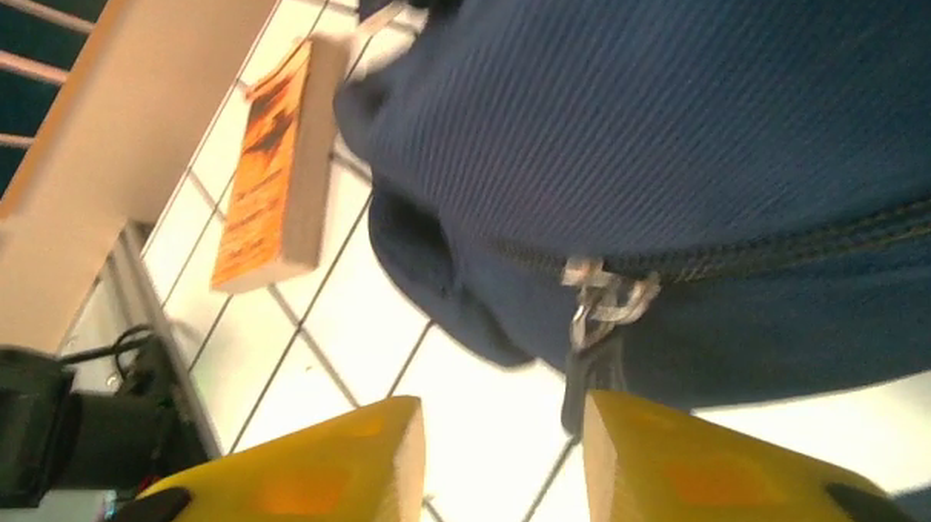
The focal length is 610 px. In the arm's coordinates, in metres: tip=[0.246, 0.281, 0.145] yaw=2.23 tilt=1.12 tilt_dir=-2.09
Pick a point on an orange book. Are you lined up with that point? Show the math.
Orange book: at (269, 180)
Going straight down, the gripper lands at: (780, 479)
Offset right in the image ≈ -0.283 m
Offset up in the image ≈ 0.206 m
Image right, in the arm's axes = (cos(yaw), sin(yaw)) = (cos(2.23), sin(2.23)) = (-0.612, 0.790)
Image up, in the arm's axes = (-sin(yaw), cos(yaw)) = (-0.790, -0.612)
Move = offset right × image right + offset up × image up = -0.283 × (-0.612, 0.790) + 0.206 × (-0.790, -0.612) = (0.010, -0.350) m
New position = tip + move = (0.246, 0.281) + (0.010, -0.350) = (0.256, -0.069) m
Length of the move = √(0.010² + (-0.350)²) = 0.350 m
Lined up (within 0.02 m)? 0.350 ≥ 0.02, so no
